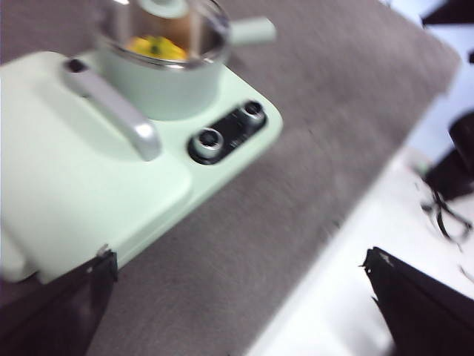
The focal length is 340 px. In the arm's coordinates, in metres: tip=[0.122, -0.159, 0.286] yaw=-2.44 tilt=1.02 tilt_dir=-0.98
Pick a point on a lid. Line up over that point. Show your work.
Lid: at (165, 33)
Spot straight below the gripper: below the picture
Gap right in the picture ≈ -0.072 m
Gap up in the picture ≈ 0.321 m
Picture right, in the arm's axes = (cos(yaw), sin(yaw)) = (cos(-2.44), sin(-2.44)) = (-0.764, -0.645)
Picture up, in the arm's axes = (-sin(yaw), cos(yaw)) = (0.645, -0.764)
Move = gap right · picture right + gap up · picture up = -0.072 · (-0.764, -0.645) + 0.321 · (0.645, -0.764) = (0.262, -0.199) m
Goal = tip + move = (0.122, -0.159) + (0.262, -0.199) = (0.384, -0.358) m
Length of the move = √(0.262² + (-0.199)²) = 0.329 m
Lined up to begin with (within 0.02 m)? 0.329 ≥ 0.02, so no
